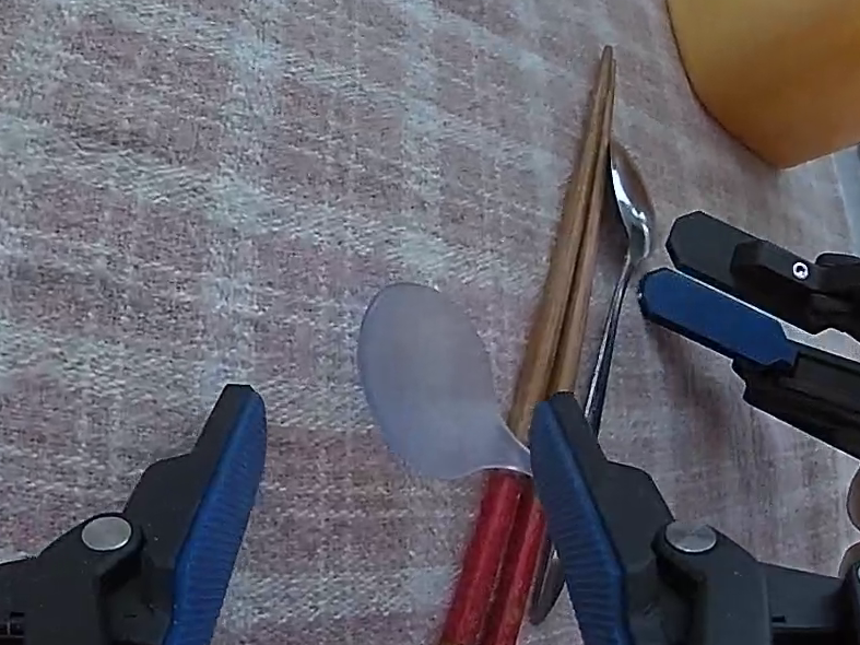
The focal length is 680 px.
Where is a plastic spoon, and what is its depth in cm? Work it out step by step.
Position in the image: (423, 355)
Edges: (390, 285), (467, 476)
Apparent span = √((467 - 390)² + (476 - 285)²) = 206 px
Physical span ≈ 4.9 cm
Distance from the camera = focal length × physical span / apparent span = 680 × 4.9 / 206 = 16.2 cm
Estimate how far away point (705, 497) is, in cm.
20.6
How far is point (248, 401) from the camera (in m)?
0.107
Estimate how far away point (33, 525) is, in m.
0.094
